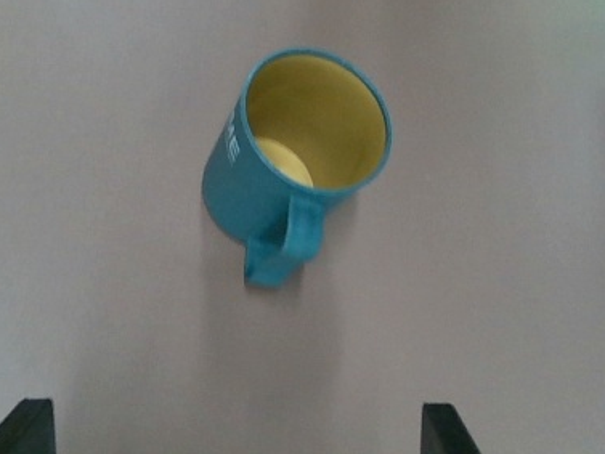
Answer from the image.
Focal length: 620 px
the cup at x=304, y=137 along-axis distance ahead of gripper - 0.222 m
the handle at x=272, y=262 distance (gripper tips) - 0.165 m
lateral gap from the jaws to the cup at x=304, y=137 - 0.025 m to the right
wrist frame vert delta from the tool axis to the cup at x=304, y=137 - 0.069 m up
